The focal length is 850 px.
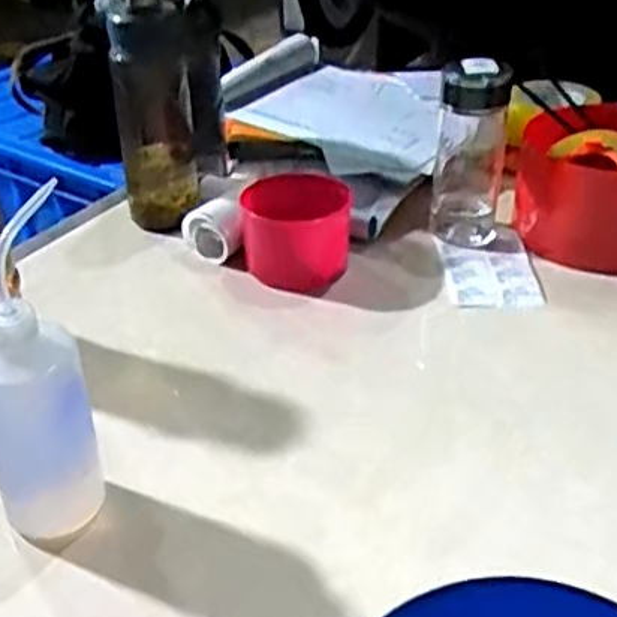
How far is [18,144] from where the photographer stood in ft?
4.57

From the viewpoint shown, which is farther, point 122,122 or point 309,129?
point 309,129

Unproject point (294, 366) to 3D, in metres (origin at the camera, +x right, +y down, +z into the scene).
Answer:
(-0.012, 0.049, 0.719)

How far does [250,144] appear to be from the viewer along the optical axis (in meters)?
0.99

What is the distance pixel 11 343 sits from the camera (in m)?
0.49

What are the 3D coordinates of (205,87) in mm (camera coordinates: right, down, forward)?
(-111, -238, 931)

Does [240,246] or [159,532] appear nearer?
[159,532]

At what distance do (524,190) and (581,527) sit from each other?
39.9cm

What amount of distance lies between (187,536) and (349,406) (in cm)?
18.7

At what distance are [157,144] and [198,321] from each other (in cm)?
24.7

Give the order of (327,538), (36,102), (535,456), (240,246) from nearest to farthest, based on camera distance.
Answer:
(327,538)
(535,456)
(240,246)
(36,102)

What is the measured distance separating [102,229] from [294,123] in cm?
25.9

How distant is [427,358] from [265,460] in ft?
0.60

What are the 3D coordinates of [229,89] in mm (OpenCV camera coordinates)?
(-99, -273, 1077)

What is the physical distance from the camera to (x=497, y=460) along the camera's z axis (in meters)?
0.63

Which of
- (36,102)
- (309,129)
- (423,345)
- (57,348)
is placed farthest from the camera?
(36,102)

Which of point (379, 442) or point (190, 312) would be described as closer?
point (379, 442)

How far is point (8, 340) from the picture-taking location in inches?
19.45

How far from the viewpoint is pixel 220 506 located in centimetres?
58.6

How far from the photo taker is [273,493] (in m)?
0.60

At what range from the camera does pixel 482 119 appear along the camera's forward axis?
82.6 cm

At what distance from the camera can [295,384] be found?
698mm

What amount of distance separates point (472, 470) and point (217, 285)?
32.5cm
